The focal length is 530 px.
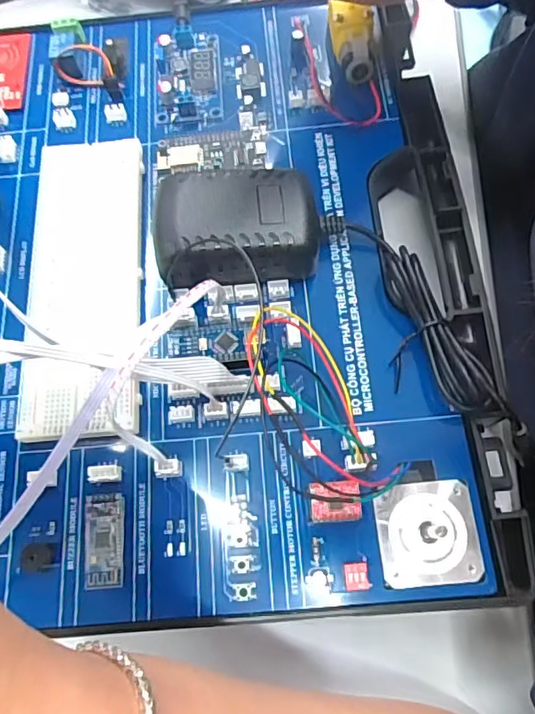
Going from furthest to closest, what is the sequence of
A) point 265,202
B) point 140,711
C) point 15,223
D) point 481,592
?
point 15,223 > point 265,202 > point 481,592 > point 140,711

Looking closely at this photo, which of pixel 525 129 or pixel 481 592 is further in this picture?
pixel 525 129

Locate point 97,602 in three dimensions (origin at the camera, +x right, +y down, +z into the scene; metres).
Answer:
(-0.071, 0.103, 0.222)

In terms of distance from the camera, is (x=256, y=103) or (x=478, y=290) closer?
(x=478, y=290)

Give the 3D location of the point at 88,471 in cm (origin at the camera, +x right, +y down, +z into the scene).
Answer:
(-8.0, 5.1, 23.5)

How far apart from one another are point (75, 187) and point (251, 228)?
0.379 ft

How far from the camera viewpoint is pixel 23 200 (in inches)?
11.68

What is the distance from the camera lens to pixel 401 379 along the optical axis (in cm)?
25.5

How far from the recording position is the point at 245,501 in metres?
0.234

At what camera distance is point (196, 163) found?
0.917ft

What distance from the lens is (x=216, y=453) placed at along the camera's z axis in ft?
0.794

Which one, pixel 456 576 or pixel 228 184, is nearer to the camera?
pixel 456 576

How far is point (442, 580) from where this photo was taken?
219 mm

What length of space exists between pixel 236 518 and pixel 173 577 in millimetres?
36

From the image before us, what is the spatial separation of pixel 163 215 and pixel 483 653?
252 millimetres

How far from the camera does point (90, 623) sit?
22.0 centimetres

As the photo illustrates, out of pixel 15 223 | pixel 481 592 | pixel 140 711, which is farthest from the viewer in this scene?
pixel 15 223

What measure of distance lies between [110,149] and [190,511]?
200 mm

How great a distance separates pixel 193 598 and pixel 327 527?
0.064 meters

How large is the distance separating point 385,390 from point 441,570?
0.264 ft

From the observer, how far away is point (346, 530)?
22.9 cm

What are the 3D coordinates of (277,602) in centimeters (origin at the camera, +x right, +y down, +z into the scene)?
(0.4, 10.2, 21.9)

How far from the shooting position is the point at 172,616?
0.719 ft
